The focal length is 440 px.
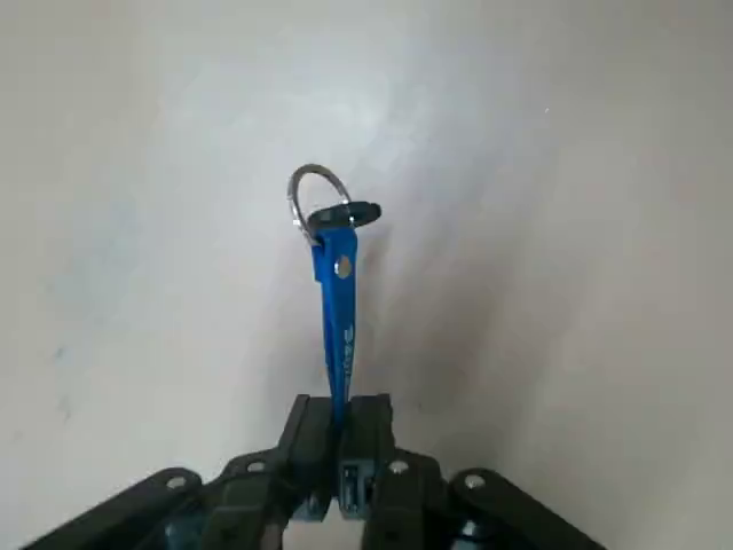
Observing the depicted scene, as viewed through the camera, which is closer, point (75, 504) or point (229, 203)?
point (229, 203)

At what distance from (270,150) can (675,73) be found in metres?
0.230

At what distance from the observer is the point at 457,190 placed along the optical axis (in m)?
0.254

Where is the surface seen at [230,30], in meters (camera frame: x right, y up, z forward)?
(-0.076, 0.137, 0.241)

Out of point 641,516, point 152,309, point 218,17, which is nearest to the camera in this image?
point 218,17

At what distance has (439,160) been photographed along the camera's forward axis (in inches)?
9.90

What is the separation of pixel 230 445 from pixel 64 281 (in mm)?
140

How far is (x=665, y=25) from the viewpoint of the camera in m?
0.241

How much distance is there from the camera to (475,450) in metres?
0.278

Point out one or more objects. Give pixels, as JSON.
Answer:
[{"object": "silver ring", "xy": [316, 198]}, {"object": "key", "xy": [335, 300]}]

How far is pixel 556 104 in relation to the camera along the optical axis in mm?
247

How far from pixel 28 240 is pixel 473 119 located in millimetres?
267

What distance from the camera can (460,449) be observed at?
0.277m

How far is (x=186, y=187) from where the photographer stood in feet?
0.831

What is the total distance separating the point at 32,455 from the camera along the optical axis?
27.7 cm

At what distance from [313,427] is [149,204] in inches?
7.61

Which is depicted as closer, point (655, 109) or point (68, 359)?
point (655, 109)

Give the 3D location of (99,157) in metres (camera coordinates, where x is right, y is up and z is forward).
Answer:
(-0.155, 0.070, 0.251)
